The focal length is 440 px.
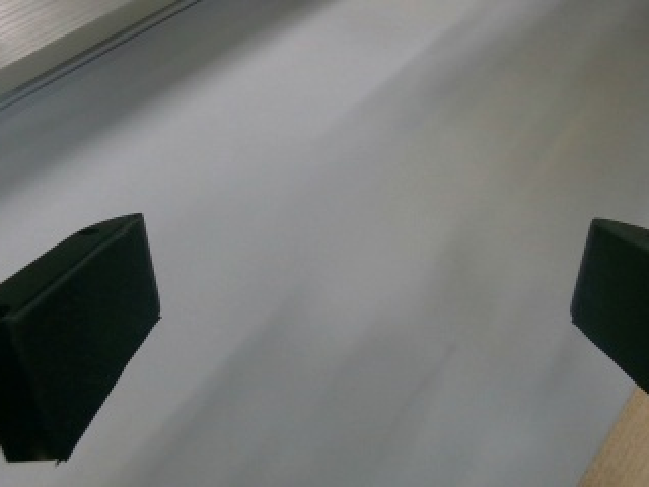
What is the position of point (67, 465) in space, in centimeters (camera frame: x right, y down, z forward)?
(-6.7, 5.8, 11.5)

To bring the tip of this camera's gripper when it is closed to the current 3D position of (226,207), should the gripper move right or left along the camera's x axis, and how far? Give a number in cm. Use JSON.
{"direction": "left", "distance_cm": 4.7}

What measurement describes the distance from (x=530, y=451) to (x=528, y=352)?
0.090 ft

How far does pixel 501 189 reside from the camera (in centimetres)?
16.0

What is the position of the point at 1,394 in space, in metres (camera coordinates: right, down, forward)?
(-0.045, 0.021, 0.062)

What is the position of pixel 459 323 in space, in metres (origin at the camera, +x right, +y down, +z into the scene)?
(0.041, 0.024, 0.133)

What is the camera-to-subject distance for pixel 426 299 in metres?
0.138

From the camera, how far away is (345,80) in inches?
7.53

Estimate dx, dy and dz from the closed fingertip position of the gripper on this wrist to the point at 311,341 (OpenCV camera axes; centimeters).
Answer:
(-1.6, 2.7, 2.0)

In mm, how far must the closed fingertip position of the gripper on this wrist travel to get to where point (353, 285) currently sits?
32

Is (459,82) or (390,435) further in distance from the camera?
(459,82)

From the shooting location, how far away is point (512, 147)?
17.0cm

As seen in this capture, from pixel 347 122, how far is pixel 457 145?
4.4cm

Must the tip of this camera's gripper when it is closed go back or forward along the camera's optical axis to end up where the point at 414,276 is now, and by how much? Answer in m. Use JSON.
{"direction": "forward", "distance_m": 0.031}

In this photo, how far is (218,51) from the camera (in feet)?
0.663

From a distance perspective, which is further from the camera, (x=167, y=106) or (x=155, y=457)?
(x=167, y=106)

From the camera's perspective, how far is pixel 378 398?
122mm

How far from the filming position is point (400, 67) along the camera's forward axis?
19.5 centimetres

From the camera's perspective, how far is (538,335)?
0.430 ft

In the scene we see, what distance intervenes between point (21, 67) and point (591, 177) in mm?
226

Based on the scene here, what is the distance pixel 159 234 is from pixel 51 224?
39 mm

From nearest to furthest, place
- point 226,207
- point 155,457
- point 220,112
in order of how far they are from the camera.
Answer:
point 155,457, point 226,207, point 220,112

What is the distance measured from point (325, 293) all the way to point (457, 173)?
69mm

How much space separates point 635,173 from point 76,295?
0.187m

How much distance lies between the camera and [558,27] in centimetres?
21.0

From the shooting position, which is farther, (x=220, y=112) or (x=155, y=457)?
(x=220, y=112)

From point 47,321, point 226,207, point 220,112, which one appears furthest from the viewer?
point 220,112
